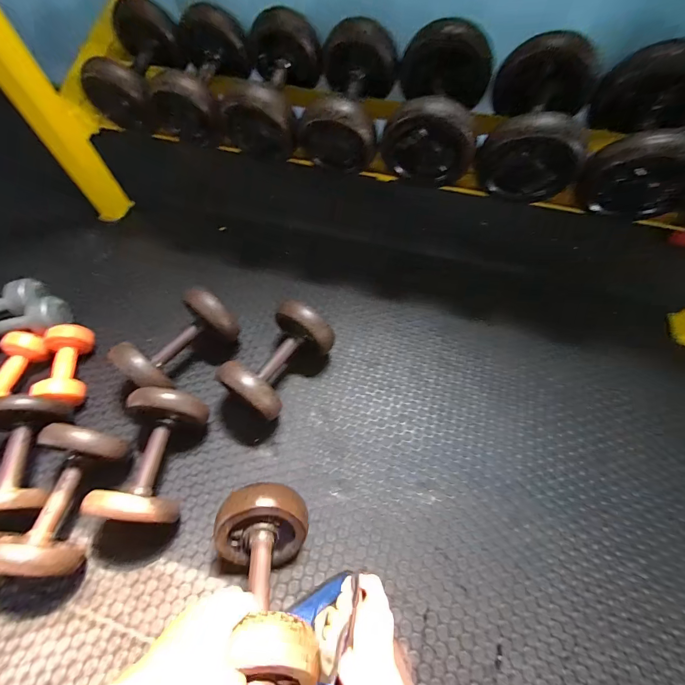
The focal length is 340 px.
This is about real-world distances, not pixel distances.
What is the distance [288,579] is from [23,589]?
440 millimetres

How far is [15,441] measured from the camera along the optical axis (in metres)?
0.610

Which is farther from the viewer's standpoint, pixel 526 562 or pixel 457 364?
pixel 457 364

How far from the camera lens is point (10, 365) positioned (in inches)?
27.90

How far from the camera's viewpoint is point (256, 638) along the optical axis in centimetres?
35.8

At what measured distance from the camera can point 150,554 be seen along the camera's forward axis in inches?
23.31

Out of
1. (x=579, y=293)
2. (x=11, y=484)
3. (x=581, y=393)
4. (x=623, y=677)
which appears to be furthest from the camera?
(x=579, y=293)

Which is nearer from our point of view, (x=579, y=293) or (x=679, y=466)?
(x=679, y=466)

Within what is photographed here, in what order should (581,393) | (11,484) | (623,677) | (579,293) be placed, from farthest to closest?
(579,293)
(581,393)
(11,484)
(623,677)

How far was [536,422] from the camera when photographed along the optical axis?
704 millimetres

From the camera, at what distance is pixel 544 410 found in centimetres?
71.2

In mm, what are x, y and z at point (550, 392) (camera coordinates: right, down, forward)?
(444, 107, 726)

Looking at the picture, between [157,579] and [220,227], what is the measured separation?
2.665ft

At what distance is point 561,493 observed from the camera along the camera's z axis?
0.637 metres

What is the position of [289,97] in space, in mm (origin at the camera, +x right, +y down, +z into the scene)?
(-109, -500, 696)

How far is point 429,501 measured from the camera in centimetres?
63.9

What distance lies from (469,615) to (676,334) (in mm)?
774

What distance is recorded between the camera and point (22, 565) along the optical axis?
0.489 m

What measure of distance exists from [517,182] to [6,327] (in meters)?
1.087

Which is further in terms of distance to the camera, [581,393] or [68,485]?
[581,393]

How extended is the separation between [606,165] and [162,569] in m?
1.017

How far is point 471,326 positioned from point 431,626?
606mm

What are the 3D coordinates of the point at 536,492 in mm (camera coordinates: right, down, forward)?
(365, 282, 640)
